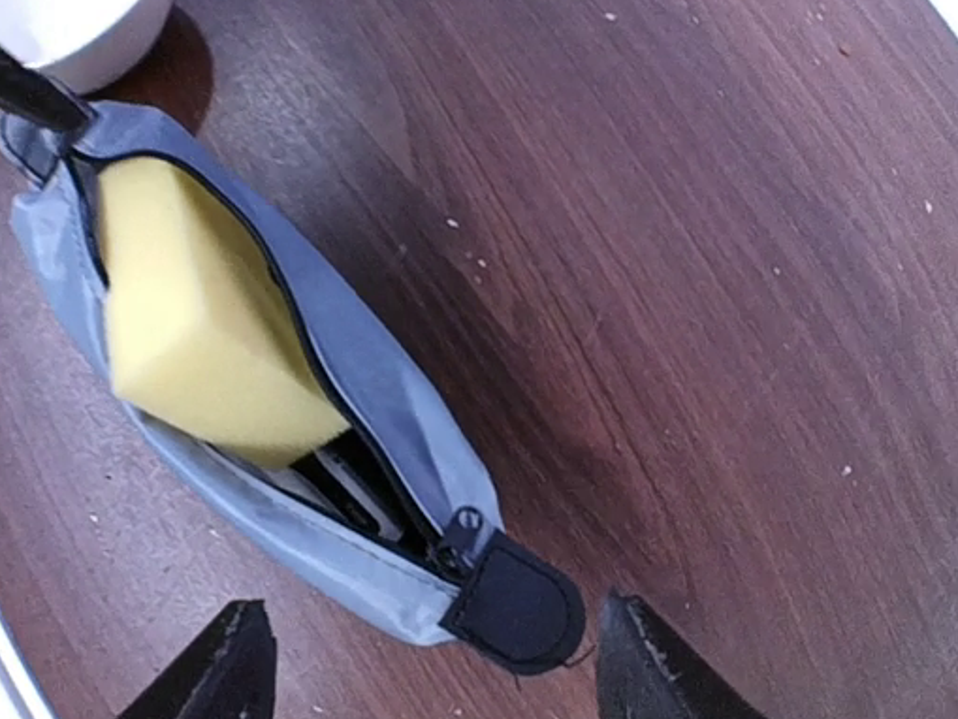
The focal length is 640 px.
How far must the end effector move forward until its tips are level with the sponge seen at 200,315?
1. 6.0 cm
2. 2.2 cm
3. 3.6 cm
1
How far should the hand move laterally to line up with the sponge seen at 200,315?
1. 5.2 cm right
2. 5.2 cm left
2
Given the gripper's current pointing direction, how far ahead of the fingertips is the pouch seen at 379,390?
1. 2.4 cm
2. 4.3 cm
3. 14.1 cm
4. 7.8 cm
4
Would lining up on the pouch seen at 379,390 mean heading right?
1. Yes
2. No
2
